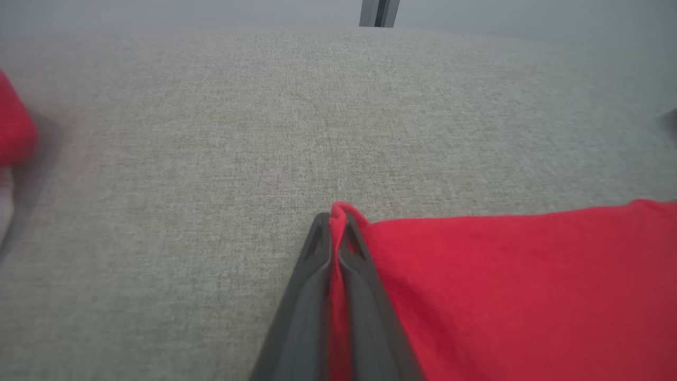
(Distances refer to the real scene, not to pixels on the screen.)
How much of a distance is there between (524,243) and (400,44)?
0.18 metres

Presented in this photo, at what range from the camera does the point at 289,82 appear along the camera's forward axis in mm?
165

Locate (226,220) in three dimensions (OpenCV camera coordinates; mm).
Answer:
(-43, 14, 104)

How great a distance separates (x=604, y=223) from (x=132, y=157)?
209mm

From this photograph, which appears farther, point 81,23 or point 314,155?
point 81,23

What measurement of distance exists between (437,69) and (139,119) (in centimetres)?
19.3

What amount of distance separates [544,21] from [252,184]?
702 millimetres

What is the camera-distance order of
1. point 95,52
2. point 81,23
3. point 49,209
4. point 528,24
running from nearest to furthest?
1. point 49,209
2. point 95,52
3. point 81,23
4. point 528,24

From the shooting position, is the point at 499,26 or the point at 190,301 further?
the point at 499,26

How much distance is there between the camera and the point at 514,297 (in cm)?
8.8

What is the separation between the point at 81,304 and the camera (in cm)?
8.3

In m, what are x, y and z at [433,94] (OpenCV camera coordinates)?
(0.061, -0.057, 0.168)

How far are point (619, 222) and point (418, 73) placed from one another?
13.7 centimetres

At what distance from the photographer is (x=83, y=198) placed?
0.10 meters

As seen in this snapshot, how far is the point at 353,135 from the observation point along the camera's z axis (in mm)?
138

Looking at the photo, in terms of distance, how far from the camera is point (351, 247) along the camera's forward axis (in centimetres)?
8.7

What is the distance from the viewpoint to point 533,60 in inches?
8.77

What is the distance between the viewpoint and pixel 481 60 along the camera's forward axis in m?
0.21

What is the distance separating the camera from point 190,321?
8.3cm

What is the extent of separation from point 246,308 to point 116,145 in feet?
0.34

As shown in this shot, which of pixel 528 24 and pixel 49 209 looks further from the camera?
pixel 528 24

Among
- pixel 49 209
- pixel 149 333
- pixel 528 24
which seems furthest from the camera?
pixel 528 24

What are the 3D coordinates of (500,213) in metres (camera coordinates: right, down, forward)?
(0.072, 0.013, 0.116)
